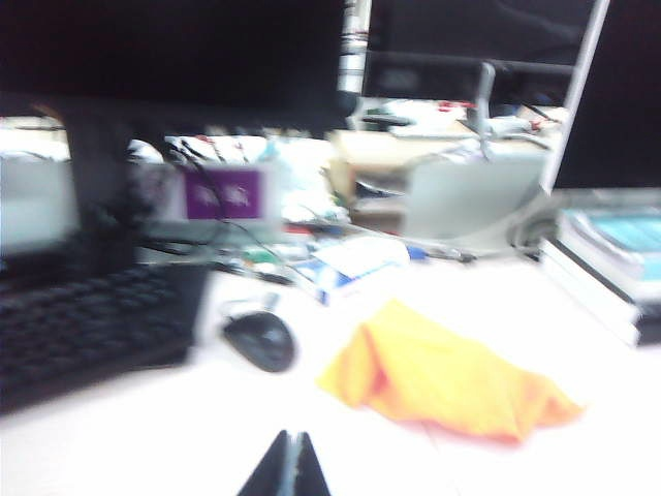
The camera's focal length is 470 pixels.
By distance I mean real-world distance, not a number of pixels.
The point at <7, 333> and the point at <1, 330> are 1 centimeter apart.
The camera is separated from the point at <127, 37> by 40 centimeters.
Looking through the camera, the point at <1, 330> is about 47 centimeters away.
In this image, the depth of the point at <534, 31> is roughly 79 centimeters.
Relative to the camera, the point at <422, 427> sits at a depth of 46 centimeters.
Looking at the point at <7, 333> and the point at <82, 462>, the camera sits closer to the point at <82, 462>.
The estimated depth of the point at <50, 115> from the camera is 44 centimeters.
